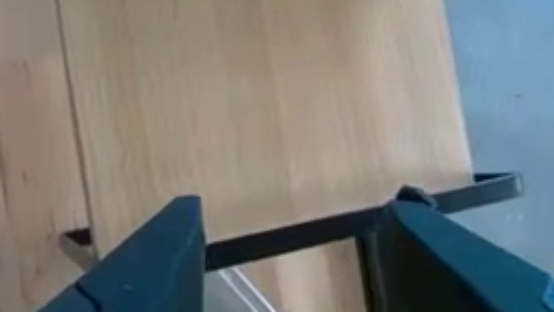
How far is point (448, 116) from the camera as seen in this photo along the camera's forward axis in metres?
0.367

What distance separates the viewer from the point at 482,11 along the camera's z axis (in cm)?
163.4

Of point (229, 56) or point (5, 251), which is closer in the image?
point (229, 56)

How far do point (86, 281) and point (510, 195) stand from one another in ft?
1.005

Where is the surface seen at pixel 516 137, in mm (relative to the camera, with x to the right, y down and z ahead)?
(558, -46, 1670)

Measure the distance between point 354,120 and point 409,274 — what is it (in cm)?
25.2

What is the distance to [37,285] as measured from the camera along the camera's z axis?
423 mm

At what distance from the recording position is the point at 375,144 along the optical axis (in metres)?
0.347

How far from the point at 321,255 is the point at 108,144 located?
0.800ft

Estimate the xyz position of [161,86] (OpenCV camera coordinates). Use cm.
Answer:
(-5.1, -3.1, 30.3)

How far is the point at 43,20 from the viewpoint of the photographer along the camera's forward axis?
0.424m

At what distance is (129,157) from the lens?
296 mm

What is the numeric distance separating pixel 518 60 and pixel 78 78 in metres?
1.546

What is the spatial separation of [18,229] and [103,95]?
16.7cm

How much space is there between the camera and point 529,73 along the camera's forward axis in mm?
1691

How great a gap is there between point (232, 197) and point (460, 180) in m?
0.127

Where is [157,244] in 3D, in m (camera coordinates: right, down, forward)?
(-0.015, 0.011, 0.085)

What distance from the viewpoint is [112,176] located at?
0.293 metres

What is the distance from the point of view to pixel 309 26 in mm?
333
